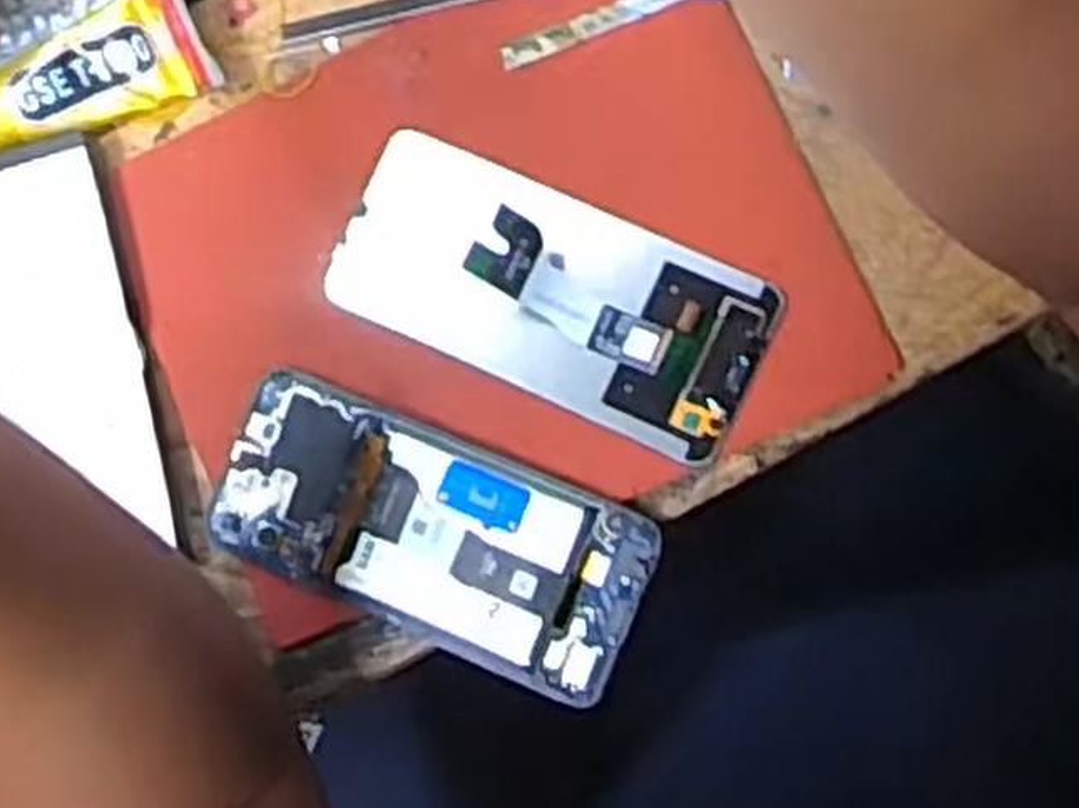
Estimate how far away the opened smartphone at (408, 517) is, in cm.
48.9
